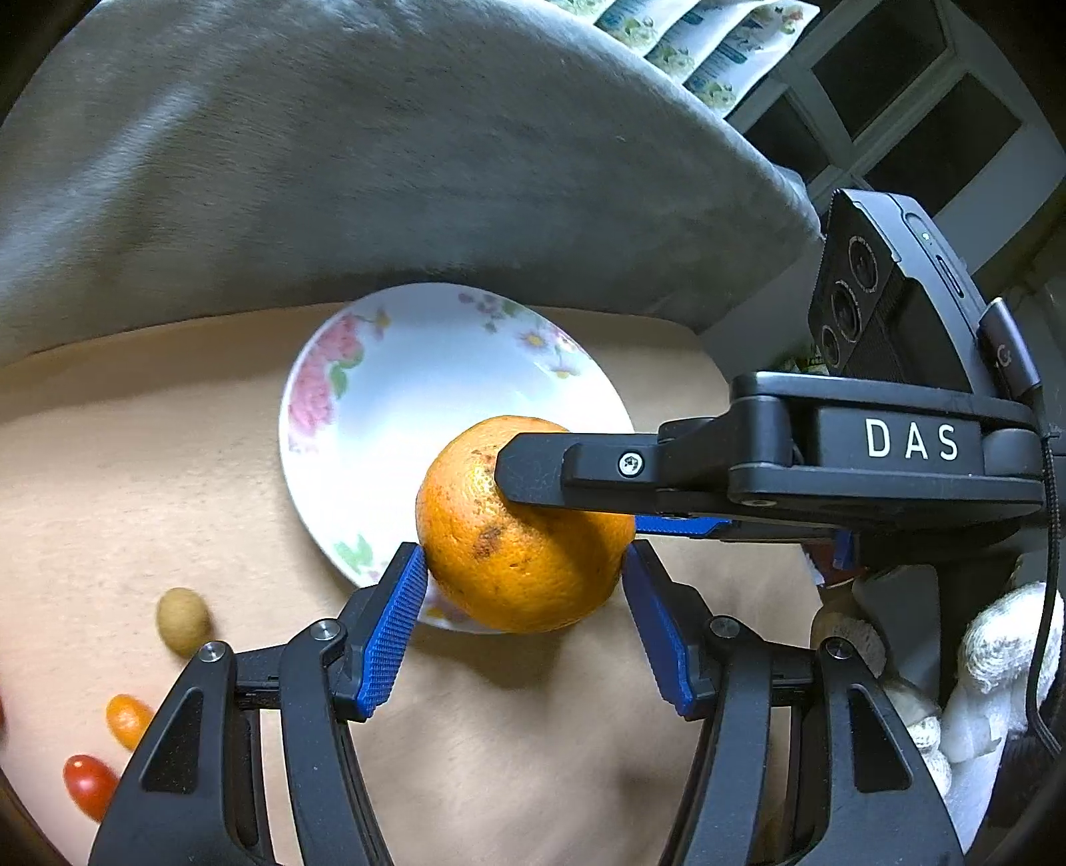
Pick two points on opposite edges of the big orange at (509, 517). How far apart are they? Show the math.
Actual span ≈ 6.8 cm
Edges: (451, 441), (585, 616)
Span in the image = √((585 − 451)² + (616 − 441)²) = 220 px
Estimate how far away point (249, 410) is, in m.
0.163
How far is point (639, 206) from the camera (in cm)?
25.5
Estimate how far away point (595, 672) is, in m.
0.185
